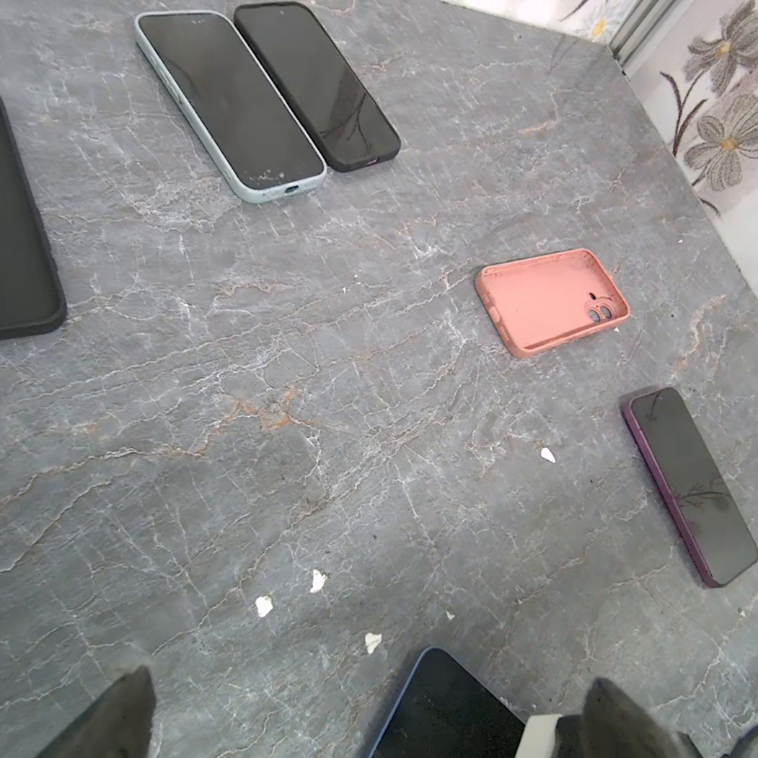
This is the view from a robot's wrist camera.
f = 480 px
Q1. If this photo were flipped vertically, would the pale-cased phone @ (231, 100) appear on the left or right side of the gripper?
A1. Left.

Q2. Rotate the picture so its right edge becomes the top. Is the pale-cased phone @ (231, 100) now above or below the purple phone @ (690, 482)?
A2. Below.

Q3. When pixel columns are numbered from the right, which object has the smaller column index, the black-cased phone @ (315, 86) or the purple phone @ (690, 482)?
A3. The purple phone.

